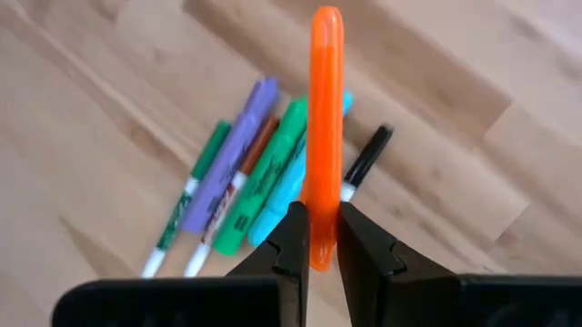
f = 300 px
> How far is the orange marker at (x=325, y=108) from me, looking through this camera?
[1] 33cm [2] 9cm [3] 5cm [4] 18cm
2
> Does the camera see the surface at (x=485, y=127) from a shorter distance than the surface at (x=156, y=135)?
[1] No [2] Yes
2
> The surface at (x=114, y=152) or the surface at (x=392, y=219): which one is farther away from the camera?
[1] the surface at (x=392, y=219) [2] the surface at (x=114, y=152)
2
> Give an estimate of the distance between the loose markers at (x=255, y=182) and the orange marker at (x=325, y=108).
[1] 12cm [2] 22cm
1
